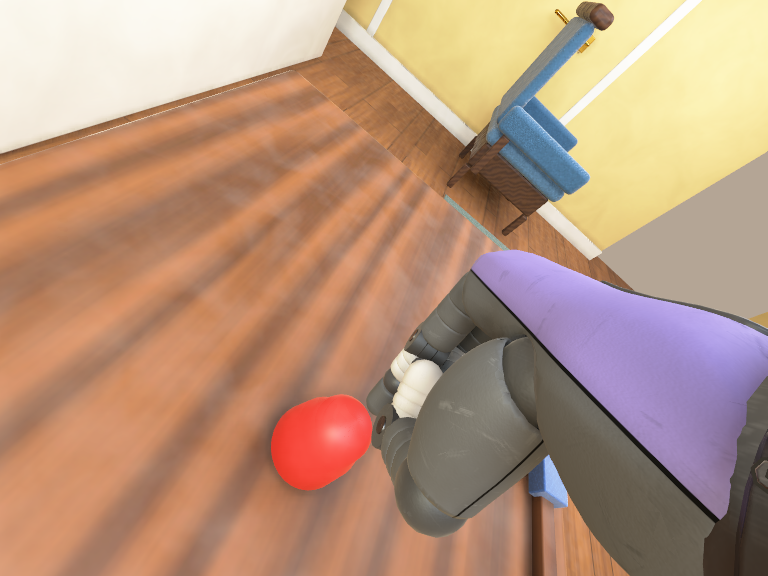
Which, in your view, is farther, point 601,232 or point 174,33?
point 601,232

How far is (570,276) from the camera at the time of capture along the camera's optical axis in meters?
0.09

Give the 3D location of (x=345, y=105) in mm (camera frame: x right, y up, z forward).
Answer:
(-271, 1285, 2432)

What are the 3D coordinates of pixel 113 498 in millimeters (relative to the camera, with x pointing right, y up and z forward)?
(-142, -110, 181)

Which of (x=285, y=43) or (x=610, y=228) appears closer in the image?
(x=285, y=43)

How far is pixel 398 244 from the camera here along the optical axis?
0.44 meters

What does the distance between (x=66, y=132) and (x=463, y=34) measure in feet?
9.66

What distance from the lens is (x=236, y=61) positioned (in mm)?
1726

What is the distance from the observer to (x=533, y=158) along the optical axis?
231.5 cm

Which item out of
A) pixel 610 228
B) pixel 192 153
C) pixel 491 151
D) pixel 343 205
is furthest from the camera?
pixel 610 228

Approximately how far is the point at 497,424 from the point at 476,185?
10.522 feet

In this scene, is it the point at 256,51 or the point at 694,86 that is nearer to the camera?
the point at 256,51

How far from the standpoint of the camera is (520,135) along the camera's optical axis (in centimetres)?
225.0

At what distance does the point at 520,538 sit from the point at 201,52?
1.91 meters

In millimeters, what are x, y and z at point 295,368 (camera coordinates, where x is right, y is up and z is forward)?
(-71, -64, 276)

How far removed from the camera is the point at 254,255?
0.31 meters

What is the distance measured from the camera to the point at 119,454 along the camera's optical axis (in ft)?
0.63

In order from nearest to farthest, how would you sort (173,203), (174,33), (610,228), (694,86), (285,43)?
1. (173,203)
2. (174,33)
3. (285,43)
4. (694,86)
5. (610,228)

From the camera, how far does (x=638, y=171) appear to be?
10.317 ft

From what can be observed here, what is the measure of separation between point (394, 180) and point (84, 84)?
1234 mm

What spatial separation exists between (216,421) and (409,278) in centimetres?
25.8

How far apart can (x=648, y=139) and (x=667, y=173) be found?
0.38 metres

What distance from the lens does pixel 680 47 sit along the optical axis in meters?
2.57
